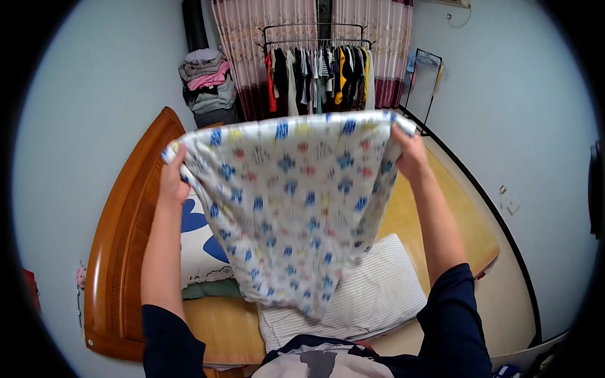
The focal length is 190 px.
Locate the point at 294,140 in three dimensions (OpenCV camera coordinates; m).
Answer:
(-0.027, -0.102, 0.385)

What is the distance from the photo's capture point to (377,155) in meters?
0.389

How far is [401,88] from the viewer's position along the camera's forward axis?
2681mm

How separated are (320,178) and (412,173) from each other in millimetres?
209

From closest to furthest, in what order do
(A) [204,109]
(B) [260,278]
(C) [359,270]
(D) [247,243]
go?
1. (D) [247,243]
2. (B) [260,278]
3. (C) [359,270]
4. (A) [204,109]

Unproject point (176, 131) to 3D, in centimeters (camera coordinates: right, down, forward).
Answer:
(-106.3, -47.5, 125.2)

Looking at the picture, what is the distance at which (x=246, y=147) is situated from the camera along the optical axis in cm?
37.3

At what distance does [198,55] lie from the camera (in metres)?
1.354

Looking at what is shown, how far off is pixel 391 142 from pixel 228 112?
6.748 ft

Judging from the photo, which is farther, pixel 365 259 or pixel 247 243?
pixel 365 259

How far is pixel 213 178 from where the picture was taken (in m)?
0.384

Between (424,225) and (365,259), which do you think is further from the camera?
(365,259)

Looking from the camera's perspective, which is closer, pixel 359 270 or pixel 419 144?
pixel 419 144

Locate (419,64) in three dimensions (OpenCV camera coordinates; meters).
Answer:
(1.634, -1.848, 2.038)

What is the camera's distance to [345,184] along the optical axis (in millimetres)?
456

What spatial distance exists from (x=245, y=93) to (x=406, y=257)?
258.2cm

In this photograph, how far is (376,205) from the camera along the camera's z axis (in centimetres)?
55.3

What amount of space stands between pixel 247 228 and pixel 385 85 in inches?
126.79

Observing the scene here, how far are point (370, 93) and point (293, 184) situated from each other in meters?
2.013

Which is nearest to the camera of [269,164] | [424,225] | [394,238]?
[424,225]

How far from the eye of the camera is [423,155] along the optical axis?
0.323 m

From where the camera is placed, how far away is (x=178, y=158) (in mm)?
315

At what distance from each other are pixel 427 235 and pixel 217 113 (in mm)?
2209
